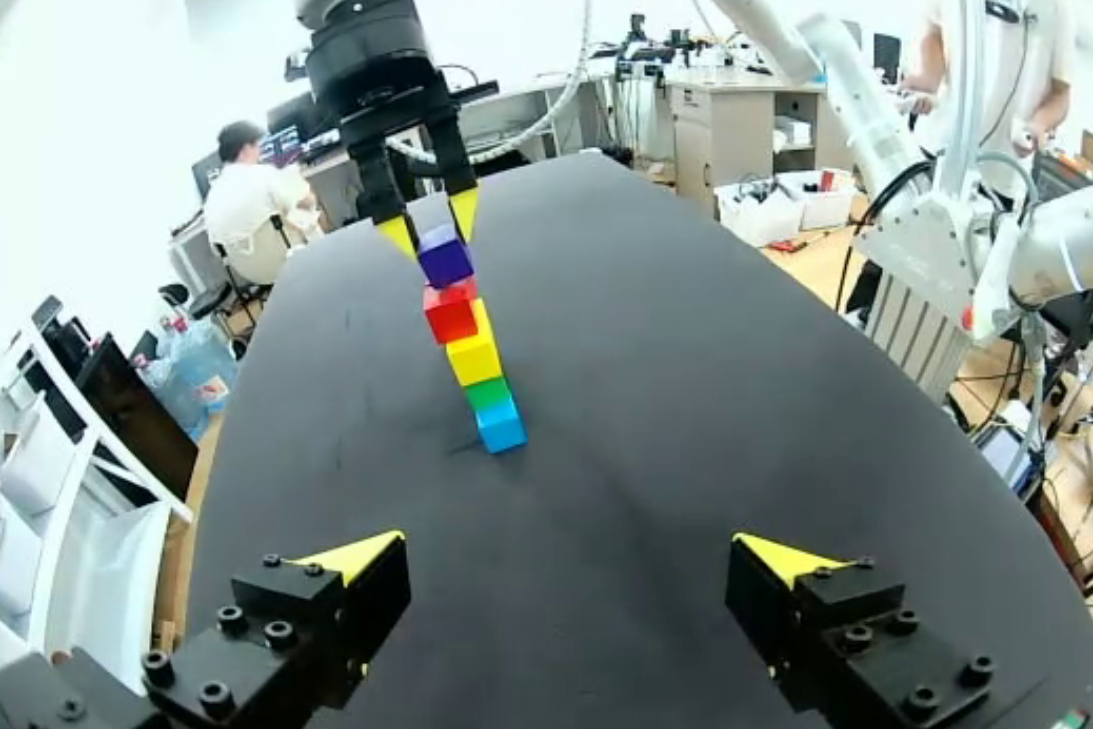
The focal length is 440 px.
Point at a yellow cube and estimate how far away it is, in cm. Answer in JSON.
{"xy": [472, 357], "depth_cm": 29.4}
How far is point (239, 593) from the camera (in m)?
0.066
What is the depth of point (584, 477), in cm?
31.1
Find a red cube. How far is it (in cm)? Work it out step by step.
Pixel: (449, 310)
Endpoints: (447, 287), (458, 338)
Span in the image = sqrt((458 - 447)^2 + (338 - 287)^2) = 52 px
Physical span: about 3.6 cm
Distance = focal length * physical span / span in the image = 440 * 3.6 / 52 = 30.5 cm
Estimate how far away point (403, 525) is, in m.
0.299
